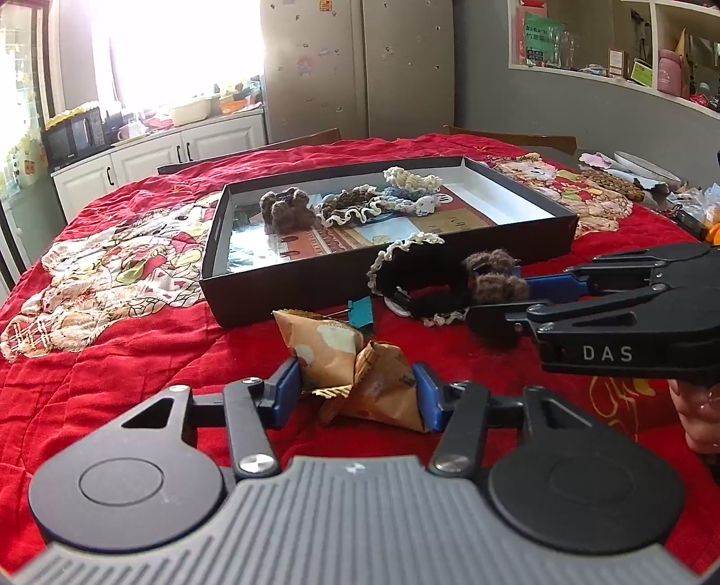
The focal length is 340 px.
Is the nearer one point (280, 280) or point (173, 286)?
point (280, 280)

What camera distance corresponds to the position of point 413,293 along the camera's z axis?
0.771ft

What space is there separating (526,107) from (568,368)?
1385 mm

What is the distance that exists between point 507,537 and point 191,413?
0.086 m

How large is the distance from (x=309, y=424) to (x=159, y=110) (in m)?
2.195

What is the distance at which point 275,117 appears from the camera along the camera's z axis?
4.184 ft

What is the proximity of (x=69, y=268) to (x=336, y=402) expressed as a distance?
1.315 feet

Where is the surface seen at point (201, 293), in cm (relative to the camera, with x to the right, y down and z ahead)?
(-12.7, 0.6, 25.4)

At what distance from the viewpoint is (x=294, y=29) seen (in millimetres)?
1071

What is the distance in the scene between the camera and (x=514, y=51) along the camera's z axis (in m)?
1.024

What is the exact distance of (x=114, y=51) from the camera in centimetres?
133.9

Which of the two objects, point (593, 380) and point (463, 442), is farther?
point (593, 380)

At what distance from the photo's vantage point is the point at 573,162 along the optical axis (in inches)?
25.06

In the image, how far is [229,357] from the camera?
19.5 cm

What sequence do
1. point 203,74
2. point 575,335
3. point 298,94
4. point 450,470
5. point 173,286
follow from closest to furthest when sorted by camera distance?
point 450,470 < point 575,335 < point 173,286 < point 298,94 < point 203,74

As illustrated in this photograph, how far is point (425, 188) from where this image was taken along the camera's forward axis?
34.2 centimetres

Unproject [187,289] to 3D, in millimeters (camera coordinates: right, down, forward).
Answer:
(-143, 3, 258)

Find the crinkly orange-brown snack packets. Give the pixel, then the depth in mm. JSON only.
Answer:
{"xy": [356, 365], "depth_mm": 138}
